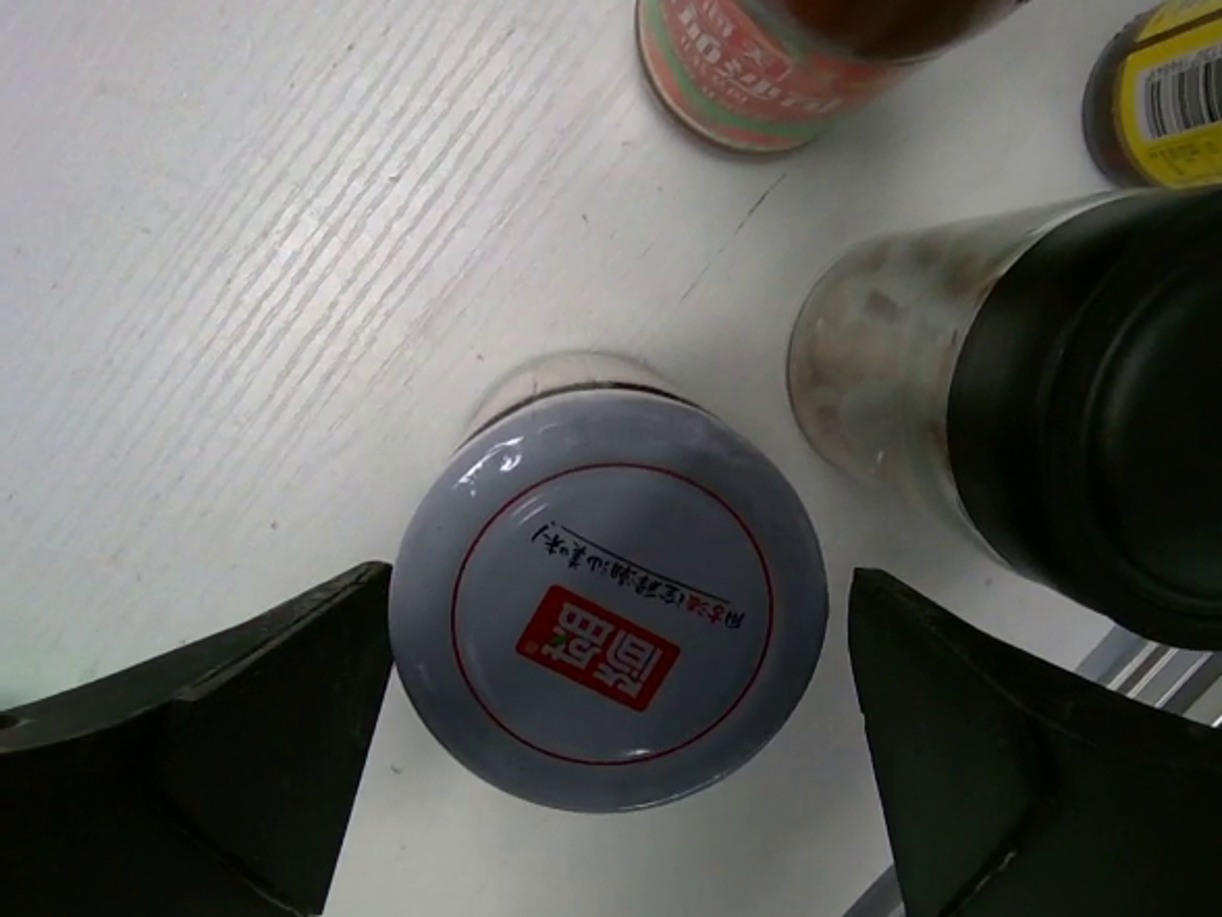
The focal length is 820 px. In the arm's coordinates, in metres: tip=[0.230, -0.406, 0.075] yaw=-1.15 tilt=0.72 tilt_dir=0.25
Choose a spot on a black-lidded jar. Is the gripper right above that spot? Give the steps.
Black-lidded jar: at (1092, 379)
Where the gripper would land: (620, 582)
Error right in the image ≈ 0.051 m
Error up in the image ≈ 0.038 m
Image right, in the arm's axes = (cos(yaw), sin(yaw)) = (cos(-1.15), sin(-1.15)) = (0.408, -0.913)
Image up, in the arm's axes = (-sin(yaw), cos(yaw)) = (0.913, 0.408)
Move = error right · image right + error up · image up = 0.051 · (0.408, -0.913) + 0.038 · (0.913, 0.408) = (0.056, -0.031) m
Target = tip + move = (0.230, -0.406) + (0.056, -0.031) = (0.286, -0.437) m
Distance to move = √(0.056² + (-0.031)²) = 0.064 m
Lined up (within 0.02 m)? 0.064 ≥ 0.02, so no
